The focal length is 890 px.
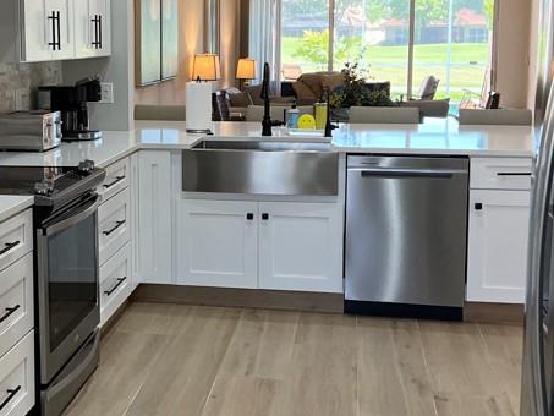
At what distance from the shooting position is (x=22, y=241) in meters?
2.95

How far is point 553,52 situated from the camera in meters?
1.99

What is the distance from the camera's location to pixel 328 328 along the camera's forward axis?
4608 millimetres

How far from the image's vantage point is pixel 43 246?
3.08 metres

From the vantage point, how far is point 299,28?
13835mm

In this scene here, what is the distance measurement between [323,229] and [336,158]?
39cm

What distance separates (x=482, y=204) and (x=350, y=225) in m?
0.65

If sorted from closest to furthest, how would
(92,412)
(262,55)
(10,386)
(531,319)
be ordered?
(531,319) → (10,386) → (92,412) → (262,55)

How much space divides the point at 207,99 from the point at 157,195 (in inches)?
28.5

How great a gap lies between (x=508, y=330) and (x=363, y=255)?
0.79m

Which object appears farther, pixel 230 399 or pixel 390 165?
pixel 390 165

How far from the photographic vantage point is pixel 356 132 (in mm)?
5172

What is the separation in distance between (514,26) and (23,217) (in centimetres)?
1143

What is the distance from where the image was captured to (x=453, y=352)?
4324 mm

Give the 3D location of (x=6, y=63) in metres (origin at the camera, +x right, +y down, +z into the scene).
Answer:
(-1.19, -0.64, 3.78)

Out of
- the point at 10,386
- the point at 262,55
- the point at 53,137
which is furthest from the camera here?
the point at 262,55

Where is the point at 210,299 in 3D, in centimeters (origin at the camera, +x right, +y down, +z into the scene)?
(-37, 49, 488)

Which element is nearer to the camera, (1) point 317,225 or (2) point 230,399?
(2) point 230,399

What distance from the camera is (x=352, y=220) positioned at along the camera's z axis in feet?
15.2

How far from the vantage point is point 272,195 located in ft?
15.2

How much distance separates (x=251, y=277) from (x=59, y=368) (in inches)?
62.7

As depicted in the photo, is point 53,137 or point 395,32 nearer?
point 53,137

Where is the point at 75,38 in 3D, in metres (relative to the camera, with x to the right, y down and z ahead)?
(-1.01, -0.84, 4.30)
